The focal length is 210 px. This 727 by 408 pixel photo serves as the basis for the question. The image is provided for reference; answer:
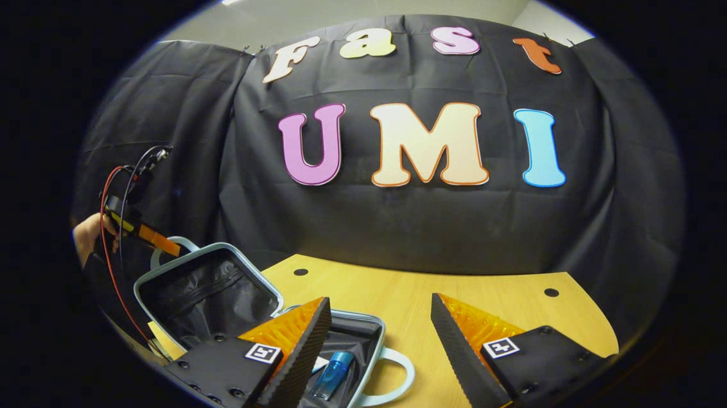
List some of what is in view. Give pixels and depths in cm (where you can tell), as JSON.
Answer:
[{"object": "lid", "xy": [207, 290]}, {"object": "table", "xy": [482, 296], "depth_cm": 47.9}]

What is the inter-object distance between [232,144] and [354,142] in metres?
0.633

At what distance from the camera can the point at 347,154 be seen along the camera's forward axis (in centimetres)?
68.2

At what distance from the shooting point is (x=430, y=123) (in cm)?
59.7

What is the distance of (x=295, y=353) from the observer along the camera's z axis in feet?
0.229

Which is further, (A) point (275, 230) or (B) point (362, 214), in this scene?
(A) point (275, 230)

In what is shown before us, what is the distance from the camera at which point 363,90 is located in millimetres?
643

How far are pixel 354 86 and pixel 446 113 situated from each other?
0.351 m

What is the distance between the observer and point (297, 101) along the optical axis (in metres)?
0.716

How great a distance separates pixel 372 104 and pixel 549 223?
2.567 ft

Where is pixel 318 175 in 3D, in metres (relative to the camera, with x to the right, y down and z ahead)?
(-0.161, -0.115, 0.712)

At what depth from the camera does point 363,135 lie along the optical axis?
65.8cm

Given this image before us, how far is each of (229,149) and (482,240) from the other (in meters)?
1.159

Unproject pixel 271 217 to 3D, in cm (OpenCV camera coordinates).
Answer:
(-39.7, 6.1, 82.7)

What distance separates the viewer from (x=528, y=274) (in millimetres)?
532

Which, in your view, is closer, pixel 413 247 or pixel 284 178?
pixel 413 247

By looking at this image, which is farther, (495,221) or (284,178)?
(284,178)

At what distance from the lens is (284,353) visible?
6.8 cm
